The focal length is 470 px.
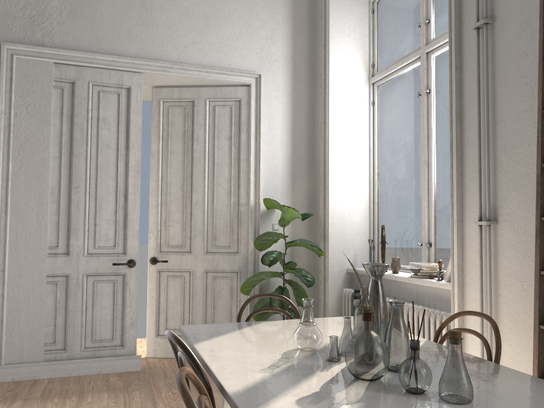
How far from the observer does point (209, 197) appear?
16.0 feet

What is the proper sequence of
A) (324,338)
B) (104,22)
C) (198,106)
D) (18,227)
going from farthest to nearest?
(198,106) > (104,22) > (18,227) > (324,338)

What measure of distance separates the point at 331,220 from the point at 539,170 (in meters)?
2.55

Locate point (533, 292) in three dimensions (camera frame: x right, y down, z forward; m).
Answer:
(1.33, 0.43, 2.40)

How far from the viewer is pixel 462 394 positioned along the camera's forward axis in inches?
55.5

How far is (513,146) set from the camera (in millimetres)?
2545

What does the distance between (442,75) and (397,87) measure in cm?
64

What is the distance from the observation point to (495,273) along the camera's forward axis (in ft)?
8.65

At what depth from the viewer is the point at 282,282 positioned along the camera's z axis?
16.0 ft

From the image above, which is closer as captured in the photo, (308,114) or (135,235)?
(135,235)

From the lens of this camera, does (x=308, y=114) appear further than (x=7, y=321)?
Yes

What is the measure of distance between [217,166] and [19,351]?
2466mm

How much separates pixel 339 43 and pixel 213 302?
2.94 metres

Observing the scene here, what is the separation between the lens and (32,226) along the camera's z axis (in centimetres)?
416

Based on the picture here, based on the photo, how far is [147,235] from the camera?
44.6 m

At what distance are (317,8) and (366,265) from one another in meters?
3.93

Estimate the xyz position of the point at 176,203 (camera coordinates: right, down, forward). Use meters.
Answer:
(-1.00, -0.05, 4.90)

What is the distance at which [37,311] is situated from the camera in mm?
4141

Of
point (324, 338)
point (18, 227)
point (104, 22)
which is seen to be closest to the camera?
point (324, 338)

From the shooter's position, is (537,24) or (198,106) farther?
(198,106)

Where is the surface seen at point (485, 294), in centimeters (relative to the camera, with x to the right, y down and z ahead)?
(123, 50, 271)

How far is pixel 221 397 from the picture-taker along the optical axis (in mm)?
3688

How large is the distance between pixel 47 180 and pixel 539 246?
3.86 m
